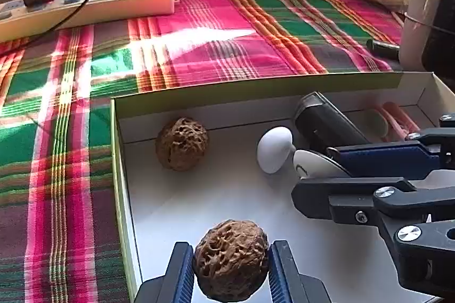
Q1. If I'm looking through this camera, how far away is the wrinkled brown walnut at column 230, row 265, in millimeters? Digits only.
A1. 104

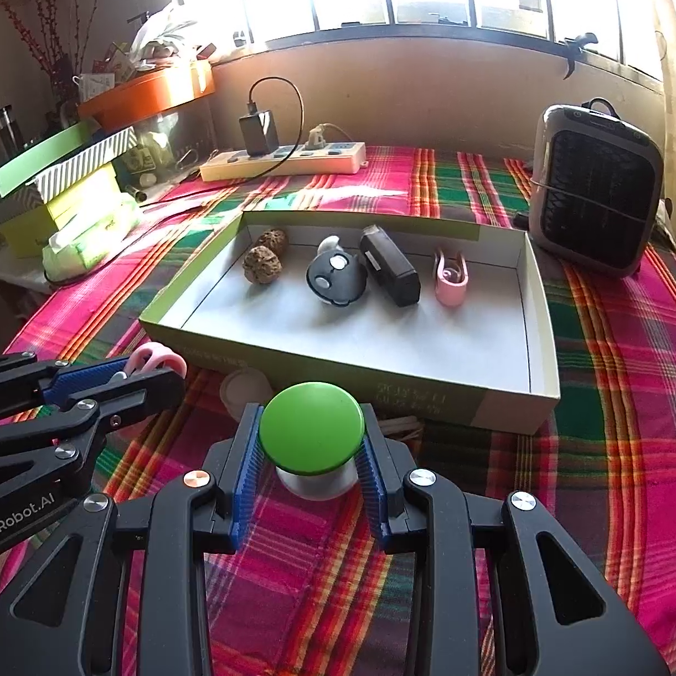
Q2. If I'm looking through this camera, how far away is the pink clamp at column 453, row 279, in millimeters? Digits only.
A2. 216

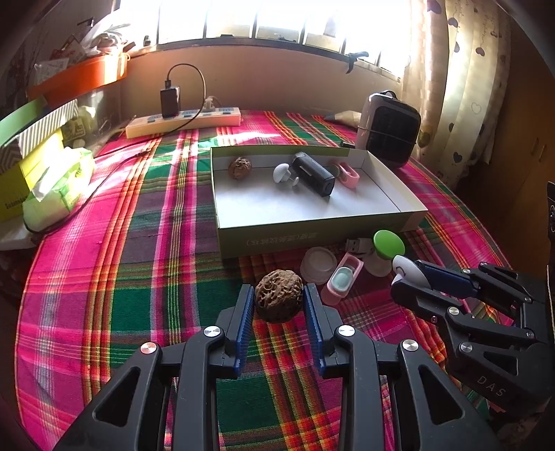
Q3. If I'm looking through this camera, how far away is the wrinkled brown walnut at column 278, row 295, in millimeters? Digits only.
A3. 106

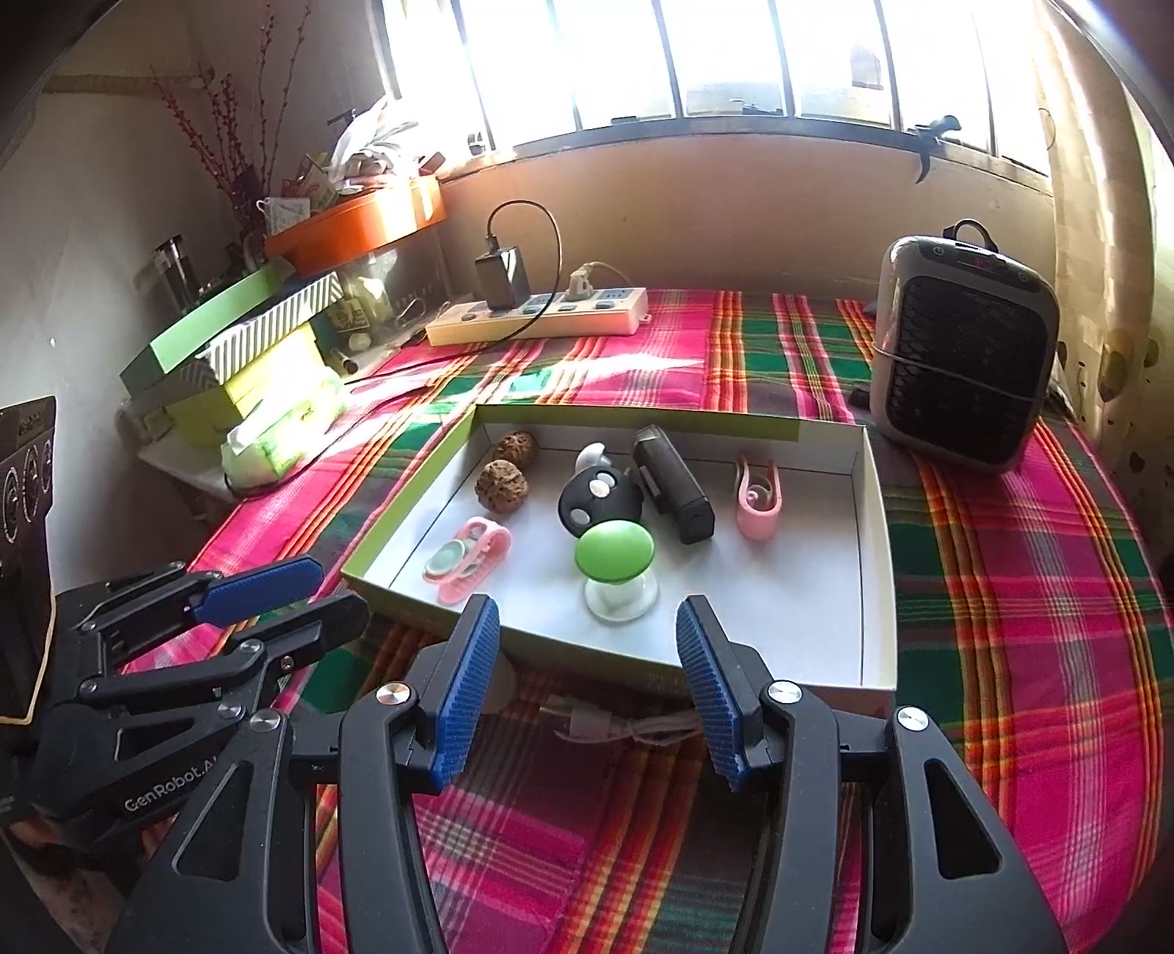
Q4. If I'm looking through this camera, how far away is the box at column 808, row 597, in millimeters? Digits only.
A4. 180

